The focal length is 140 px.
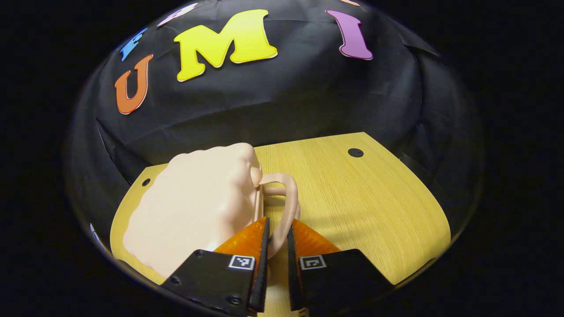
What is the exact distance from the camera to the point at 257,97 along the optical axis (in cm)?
37.2

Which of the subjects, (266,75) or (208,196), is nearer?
(208,196)

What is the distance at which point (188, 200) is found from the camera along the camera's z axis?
0.129m

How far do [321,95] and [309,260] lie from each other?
45.4cm

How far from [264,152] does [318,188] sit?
0.229 meters

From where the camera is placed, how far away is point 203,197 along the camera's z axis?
13.0 cm

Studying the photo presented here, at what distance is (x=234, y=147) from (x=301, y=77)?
1.055ft

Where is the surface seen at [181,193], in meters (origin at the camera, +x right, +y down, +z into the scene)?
(-0.125, 0.048, 0.138)

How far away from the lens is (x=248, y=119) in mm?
416

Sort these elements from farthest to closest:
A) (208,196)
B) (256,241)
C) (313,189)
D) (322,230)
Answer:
1. (313,189)
2. (322,230)
3. (208,196)
4. (256,241)

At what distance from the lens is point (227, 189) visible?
13.6 centimetres

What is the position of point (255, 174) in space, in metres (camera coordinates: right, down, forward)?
(-0.032, 0.020, 0.171)

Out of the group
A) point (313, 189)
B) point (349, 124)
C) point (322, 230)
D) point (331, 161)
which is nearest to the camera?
point (322, 230)

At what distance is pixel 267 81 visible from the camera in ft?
1.128

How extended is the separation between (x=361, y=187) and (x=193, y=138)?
21.88 inches

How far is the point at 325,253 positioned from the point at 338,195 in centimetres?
24.1

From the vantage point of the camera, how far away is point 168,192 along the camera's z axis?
141 millimetres

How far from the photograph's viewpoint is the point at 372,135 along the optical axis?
49.8 cm

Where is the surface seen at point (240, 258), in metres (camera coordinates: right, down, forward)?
(-0.025, 0.068, 0.062)

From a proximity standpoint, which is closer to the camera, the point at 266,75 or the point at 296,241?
the point at 296,241

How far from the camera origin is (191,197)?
132 millimetres

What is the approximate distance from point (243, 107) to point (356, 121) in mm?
409

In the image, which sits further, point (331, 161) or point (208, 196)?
point (331, 161)
